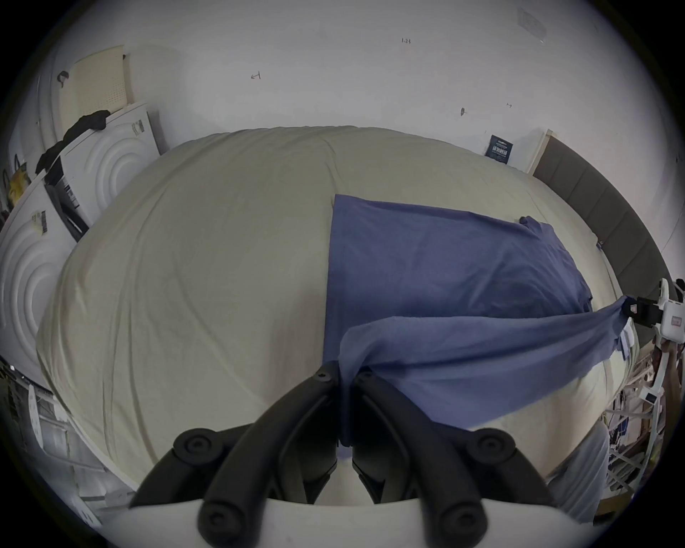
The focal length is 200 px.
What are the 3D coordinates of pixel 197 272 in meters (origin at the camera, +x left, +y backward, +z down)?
(0.203, -0.238, -0.003)

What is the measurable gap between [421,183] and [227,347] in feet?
1.558

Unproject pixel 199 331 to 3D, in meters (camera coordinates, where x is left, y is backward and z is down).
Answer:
(0.167, -0.192, 0.066)

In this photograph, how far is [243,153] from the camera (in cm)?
48.6

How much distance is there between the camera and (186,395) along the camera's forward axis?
148mm

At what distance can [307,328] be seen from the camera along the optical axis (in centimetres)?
20.8

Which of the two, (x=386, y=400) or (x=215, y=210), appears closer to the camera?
(x=386, y=400)

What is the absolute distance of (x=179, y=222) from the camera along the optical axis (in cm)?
29.8

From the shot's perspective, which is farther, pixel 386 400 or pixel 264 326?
pixel 264 326

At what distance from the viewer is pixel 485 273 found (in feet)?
0.834

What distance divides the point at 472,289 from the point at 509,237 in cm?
18.8

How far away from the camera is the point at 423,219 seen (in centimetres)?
32.1

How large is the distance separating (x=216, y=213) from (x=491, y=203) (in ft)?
2.034

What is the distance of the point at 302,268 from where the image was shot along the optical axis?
25.2 cm

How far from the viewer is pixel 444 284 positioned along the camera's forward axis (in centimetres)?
24.3

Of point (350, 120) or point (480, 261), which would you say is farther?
point (350, 120)

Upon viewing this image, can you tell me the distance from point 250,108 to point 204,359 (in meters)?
1.058

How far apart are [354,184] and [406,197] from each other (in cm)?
10.5

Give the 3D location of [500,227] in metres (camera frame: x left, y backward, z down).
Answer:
(-0.316, -0.320, -0.095)

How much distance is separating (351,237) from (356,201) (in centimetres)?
9.0

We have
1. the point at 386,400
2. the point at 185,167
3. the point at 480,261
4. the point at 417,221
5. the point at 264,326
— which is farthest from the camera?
the point at 185,167

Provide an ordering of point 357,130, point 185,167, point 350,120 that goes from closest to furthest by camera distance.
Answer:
1. point 185,167
2. point 357,130
3. point 350,120

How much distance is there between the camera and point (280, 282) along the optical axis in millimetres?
238
